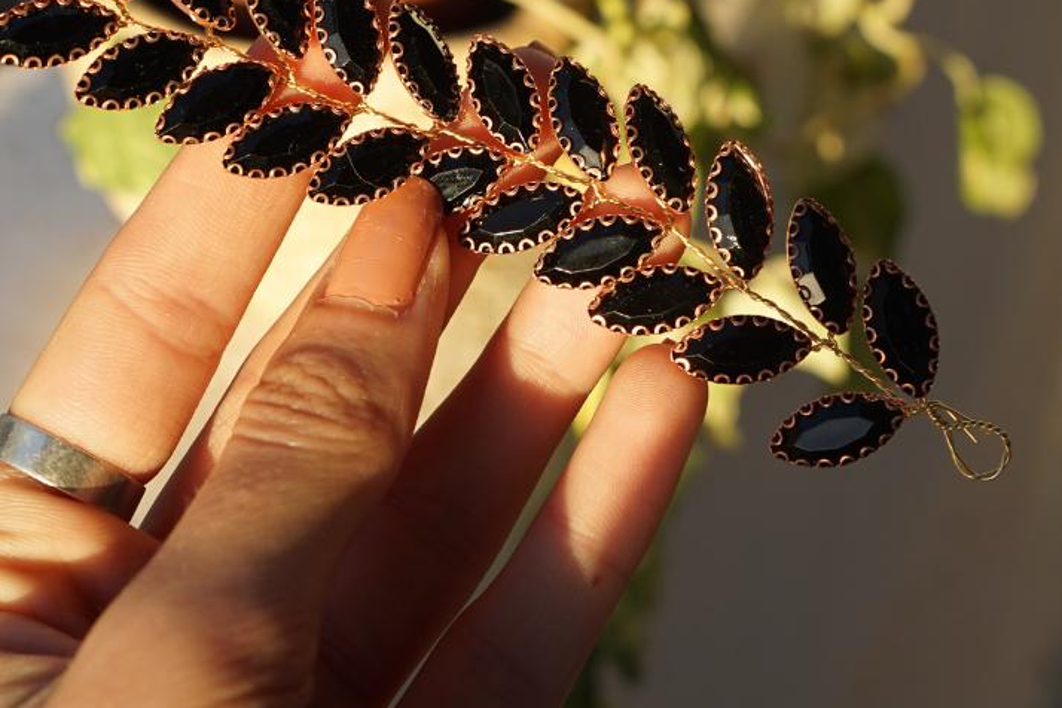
the hair vine jewelry camera depth	231mm
the wire loop clasp depth estimate	232mm
point-to-point distance the hair vine jewelry at (x=475, y=164)–the spot at pixel (x=220, y=319)	39mm
